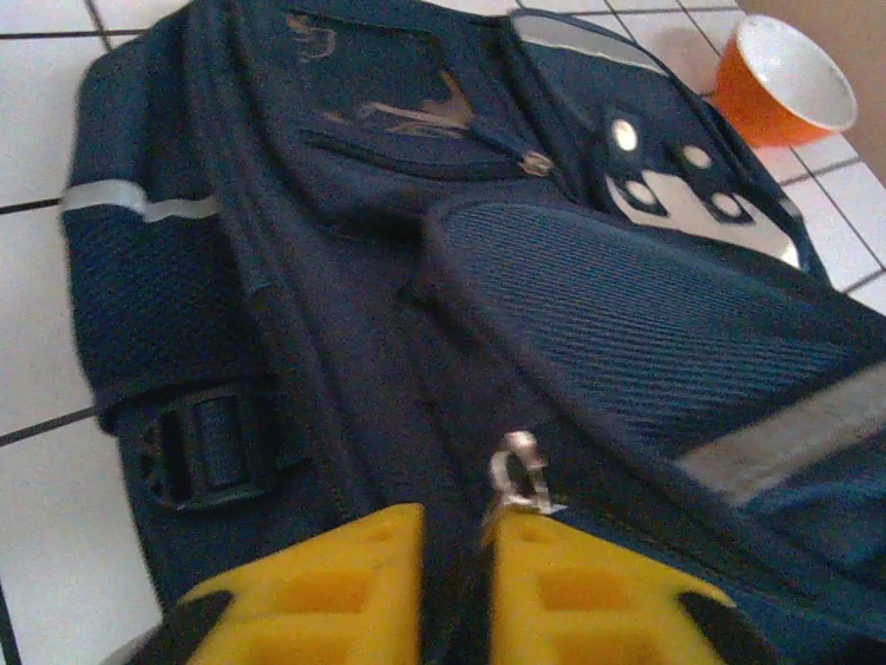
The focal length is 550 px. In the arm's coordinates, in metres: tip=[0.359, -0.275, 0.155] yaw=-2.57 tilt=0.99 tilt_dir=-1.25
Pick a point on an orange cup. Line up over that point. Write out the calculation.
Orange cup: at (782, 107)
Where the gripper would land: (317, 583)
Error right in the image: about 0.291 m
Error up in the image: about 0.318 m
Image right, in the arm's axes = (cos(yaw), sin(yaw)) = (cos(-2.57), sin(-2.57)) = (-0.841, -0.541)
Image up, in the arm's axes = (-sin(yaw), cos(yaw)) = (0.541, -0.841)
Move = error right * image right + error up * image up = 0.291 * (-0.841, -0.541) + 0.318 * (0.541, -0.841) = (-0.073, -0.425) m
Goal = tip + move = (0.359, -0.275) + (-0.073, -0.425) = (0.286, -0.700) m
Length of the move = sqrt((-0.073)^2 + (-0.425)^2) = 0.431 m
Lined up to begin with (within 0.02 m)? 0.431 >= 0.02, so no
